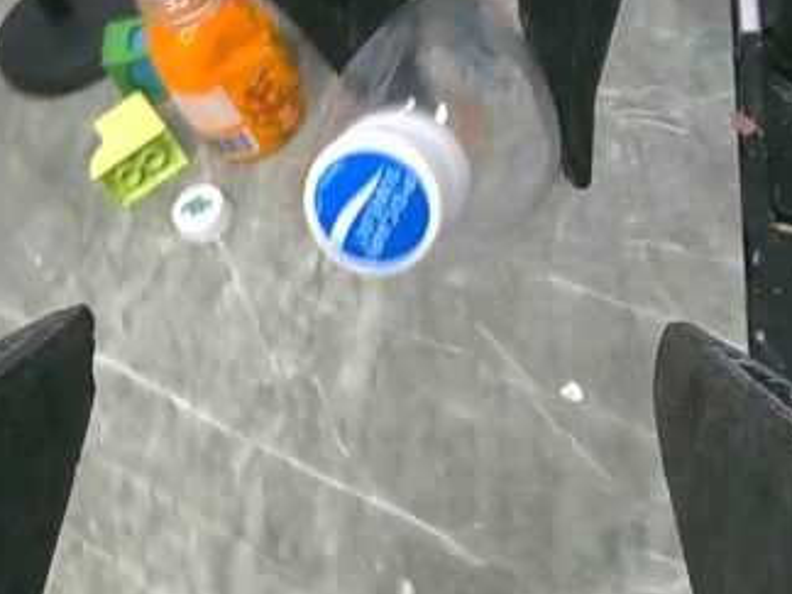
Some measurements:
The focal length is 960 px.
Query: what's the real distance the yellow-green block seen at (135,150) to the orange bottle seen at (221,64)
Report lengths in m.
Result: Best guess: 0.08m.
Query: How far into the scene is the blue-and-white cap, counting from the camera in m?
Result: It's about 0.19m away.
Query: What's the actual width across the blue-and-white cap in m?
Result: Probably around 0.04m.
